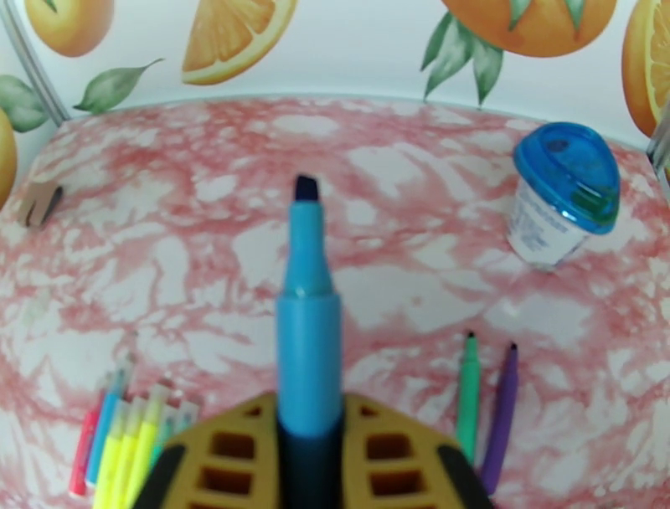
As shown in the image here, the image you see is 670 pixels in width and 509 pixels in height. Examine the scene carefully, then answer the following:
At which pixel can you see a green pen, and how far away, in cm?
[468, 393], 20.9 cm

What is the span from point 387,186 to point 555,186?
0.570 ft

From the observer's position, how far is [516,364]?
215 millimetres

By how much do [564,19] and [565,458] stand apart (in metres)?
0.462

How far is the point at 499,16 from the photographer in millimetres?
302

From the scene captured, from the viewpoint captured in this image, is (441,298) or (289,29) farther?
(289,29)

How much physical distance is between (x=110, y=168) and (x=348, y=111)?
13.30 inches

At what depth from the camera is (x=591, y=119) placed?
1.170ft

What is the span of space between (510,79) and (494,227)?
0.759ft

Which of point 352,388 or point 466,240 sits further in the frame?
point 466,240

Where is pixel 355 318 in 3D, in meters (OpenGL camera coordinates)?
(0.030, -0.060, -0.266)

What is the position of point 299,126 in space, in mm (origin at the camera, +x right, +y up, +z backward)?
(-21, 138, -405)

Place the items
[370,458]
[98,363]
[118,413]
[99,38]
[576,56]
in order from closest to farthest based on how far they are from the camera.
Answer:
[370,458]
[118,413]
[98,363]
[576,56]
[99,38]

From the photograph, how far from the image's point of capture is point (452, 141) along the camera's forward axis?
0.362 meters

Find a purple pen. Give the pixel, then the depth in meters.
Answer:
(501, 411), 0.196 meters

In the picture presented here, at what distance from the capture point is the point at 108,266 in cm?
32.8

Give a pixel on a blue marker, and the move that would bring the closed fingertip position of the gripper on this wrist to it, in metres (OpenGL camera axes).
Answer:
(308,336), offset (-0.004, 0.030, 0.022)

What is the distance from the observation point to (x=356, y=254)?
298 mm

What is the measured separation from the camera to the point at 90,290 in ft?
1.027

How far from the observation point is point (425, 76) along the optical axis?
0.407 m
